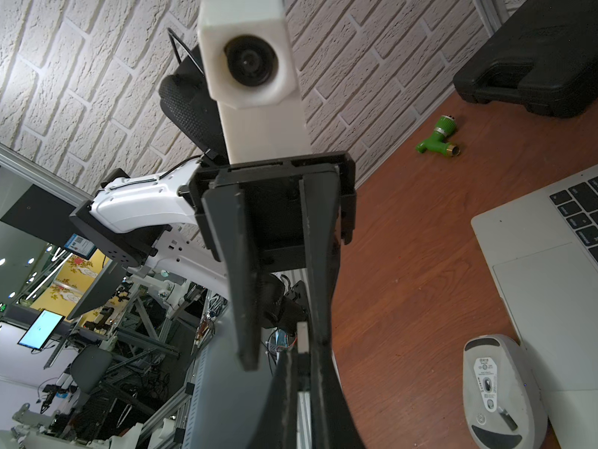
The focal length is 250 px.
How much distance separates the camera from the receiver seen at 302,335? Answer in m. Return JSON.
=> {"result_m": 0.098}
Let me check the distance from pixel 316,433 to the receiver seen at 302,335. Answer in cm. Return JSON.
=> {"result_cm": 3.6}
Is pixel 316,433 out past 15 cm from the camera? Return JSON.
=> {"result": false}
